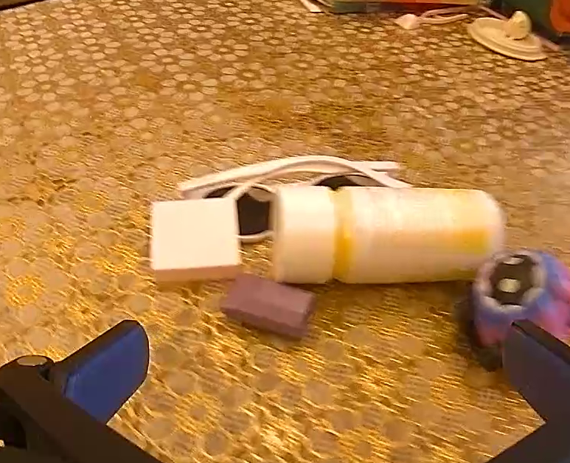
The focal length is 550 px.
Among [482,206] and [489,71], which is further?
[489,71]

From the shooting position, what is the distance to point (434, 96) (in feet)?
1.387

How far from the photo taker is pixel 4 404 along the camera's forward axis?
0.083 meters

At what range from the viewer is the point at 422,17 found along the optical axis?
544 mm

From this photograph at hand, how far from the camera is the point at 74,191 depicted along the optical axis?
0.973 ft

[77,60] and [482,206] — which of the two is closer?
[482,206]

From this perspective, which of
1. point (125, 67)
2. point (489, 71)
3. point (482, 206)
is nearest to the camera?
point (482, 206)

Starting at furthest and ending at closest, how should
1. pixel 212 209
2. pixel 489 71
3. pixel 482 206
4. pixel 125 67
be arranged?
pixel 489 71 → pixel 125 67 → pixel 212 209 → pixel 482 206

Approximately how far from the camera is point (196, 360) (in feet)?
0.756

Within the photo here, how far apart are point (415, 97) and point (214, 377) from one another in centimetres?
28.5

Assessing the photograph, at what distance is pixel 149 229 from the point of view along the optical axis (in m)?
0.282

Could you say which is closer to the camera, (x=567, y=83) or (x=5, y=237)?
(x=5, y=237)

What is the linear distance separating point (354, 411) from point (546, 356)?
0.419ft

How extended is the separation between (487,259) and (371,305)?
2.33 inches

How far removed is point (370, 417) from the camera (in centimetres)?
21.7

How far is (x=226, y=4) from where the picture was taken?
513mm

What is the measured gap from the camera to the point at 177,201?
0.909ft

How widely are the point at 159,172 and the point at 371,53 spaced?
243mm

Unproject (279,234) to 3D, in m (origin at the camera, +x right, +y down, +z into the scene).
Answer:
(-0.002, 0.001, 0.239)

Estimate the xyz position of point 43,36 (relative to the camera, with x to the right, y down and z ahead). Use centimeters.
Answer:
(-21.5, -16.6, 43.0)

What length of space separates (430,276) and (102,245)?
0.533ft

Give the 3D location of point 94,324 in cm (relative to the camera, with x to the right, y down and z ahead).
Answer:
(-8.6, 4.2, 23.7)

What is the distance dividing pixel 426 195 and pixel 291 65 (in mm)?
220
